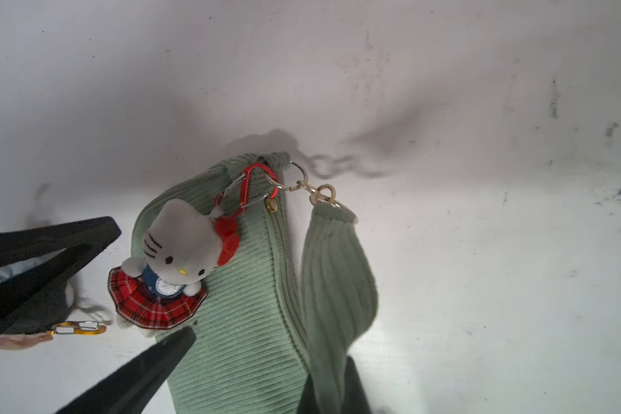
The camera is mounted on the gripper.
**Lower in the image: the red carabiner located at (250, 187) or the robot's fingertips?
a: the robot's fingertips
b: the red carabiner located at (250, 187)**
a

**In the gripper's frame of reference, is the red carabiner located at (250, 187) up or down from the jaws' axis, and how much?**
0.9 cm up.

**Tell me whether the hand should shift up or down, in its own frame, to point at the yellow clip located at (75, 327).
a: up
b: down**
b

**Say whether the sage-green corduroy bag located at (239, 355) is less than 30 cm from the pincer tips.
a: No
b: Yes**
b

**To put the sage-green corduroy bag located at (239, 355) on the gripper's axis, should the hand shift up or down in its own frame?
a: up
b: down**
b

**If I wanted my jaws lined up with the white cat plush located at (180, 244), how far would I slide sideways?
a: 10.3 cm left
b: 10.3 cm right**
a

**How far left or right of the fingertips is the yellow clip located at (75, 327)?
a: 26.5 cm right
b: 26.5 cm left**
b

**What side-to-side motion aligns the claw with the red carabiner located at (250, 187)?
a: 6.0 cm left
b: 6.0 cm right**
a

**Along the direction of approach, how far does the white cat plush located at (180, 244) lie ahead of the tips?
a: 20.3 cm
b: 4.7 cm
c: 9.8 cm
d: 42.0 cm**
c

